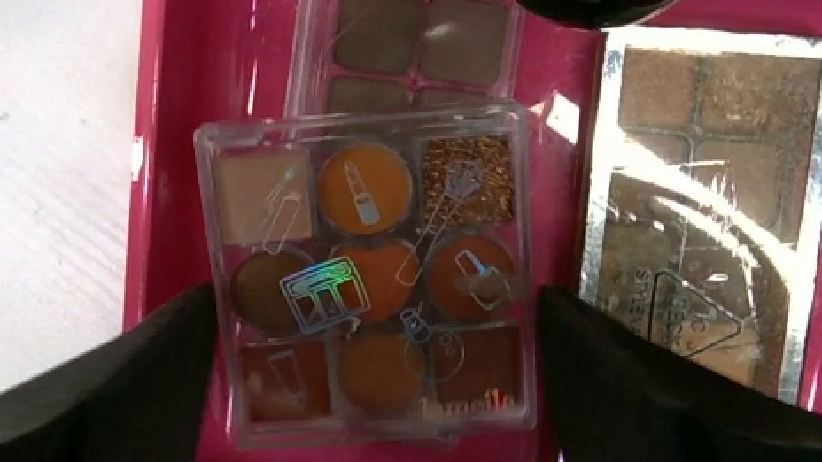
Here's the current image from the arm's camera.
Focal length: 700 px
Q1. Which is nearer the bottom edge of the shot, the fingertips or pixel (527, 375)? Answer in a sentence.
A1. Pixel (527, 375) is closer to the bottom edge than the fingertips.

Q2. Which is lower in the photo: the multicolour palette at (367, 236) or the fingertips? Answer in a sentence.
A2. In the photo, the fingertips appear lower than the multicolour palette at (367, 236).

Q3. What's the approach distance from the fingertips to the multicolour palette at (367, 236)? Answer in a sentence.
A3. The forward distance from the fingertips along the gripper's axis to the multicolour palette at (367, 236) is 0.3 in.

